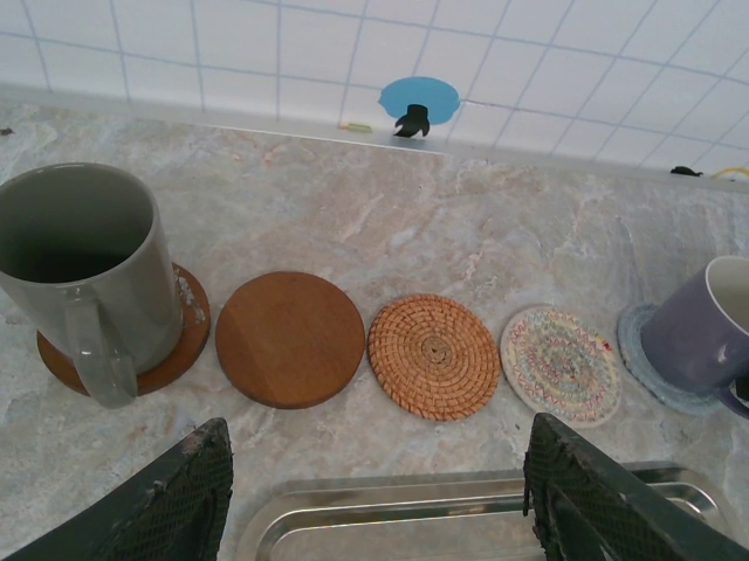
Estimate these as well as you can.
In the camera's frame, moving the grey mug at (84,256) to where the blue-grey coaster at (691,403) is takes 0.445m right, 0.118m down and 0.099m forward.
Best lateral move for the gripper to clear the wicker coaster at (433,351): left.
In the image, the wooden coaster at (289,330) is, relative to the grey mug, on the right.
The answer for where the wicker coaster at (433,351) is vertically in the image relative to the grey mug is down.
